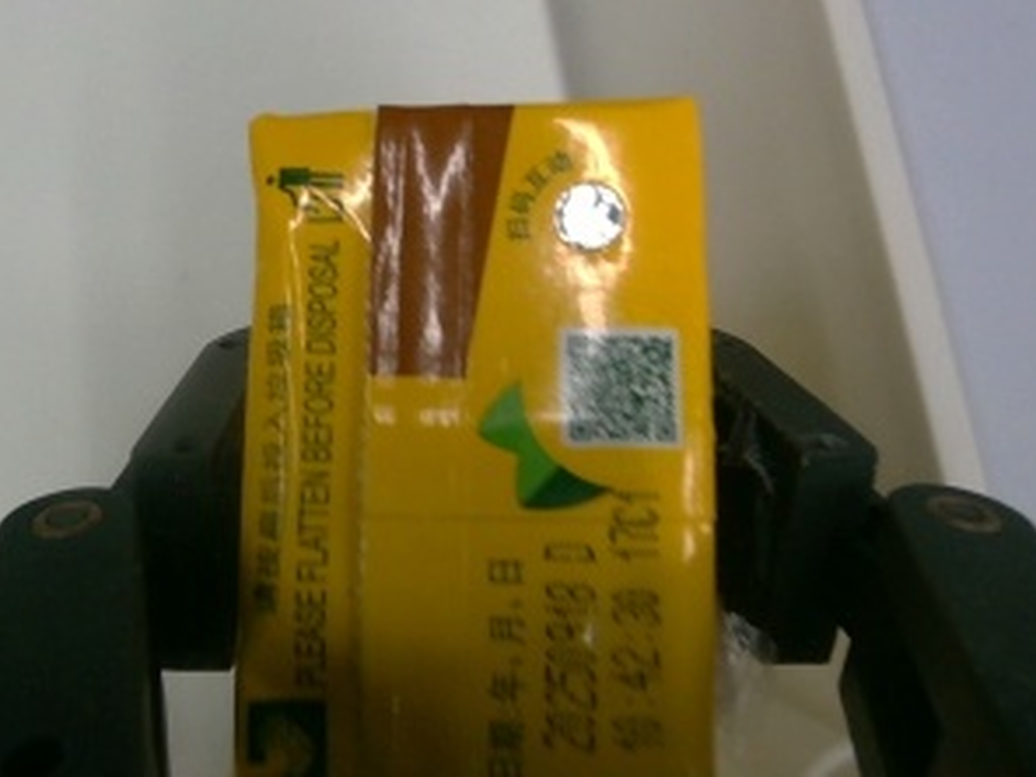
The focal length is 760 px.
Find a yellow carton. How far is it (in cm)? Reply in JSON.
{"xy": [481, 516], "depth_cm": 8.0}
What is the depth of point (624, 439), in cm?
7.7
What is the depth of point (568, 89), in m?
0.180
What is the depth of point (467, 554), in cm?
6.8
